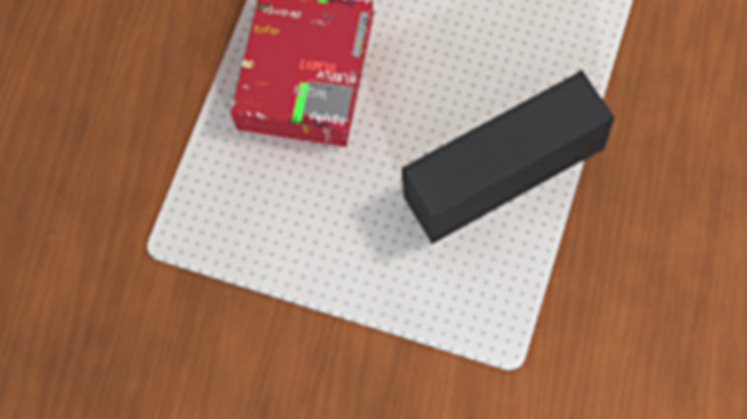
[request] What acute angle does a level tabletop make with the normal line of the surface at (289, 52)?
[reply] roughly 90°
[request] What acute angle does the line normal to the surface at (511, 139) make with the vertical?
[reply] roughly 0°
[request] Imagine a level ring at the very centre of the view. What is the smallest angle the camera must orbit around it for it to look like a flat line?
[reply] roughly 71°
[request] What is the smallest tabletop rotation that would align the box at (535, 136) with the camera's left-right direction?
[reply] roughly 29°
